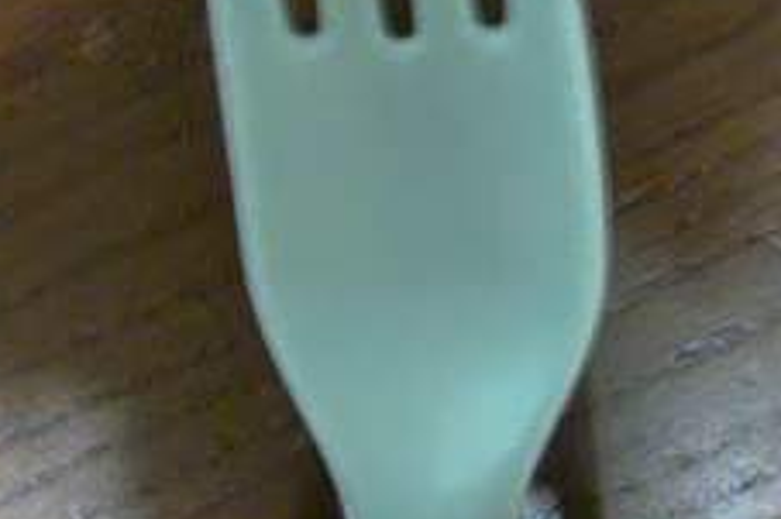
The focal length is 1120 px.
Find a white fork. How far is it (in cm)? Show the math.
Pixel: (411, 142)
Endpoints: (245, 268), (604, 221)
Size in pixels = √((604 − 245)² + (268 − 221)²) = 362 px
Actual size ≈ 2.6 cm
Depth = focal length × actual size / size in pixels = 1120 × 2.6 / 362 = 8.0 cm
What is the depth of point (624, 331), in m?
0.09
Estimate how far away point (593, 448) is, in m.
0.09
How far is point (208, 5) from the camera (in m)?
0.08
